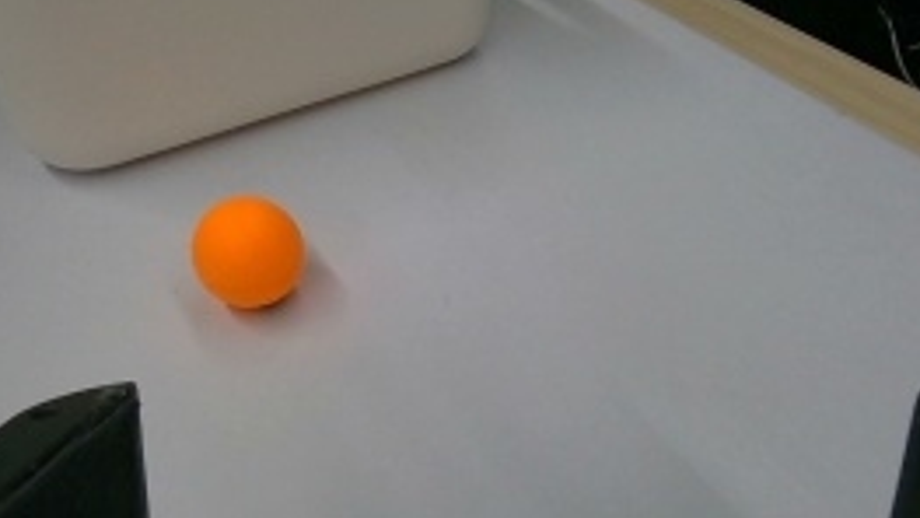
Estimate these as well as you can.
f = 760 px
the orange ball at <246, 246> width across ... 0.04 m
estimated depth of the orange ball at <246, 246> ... 0.26 m
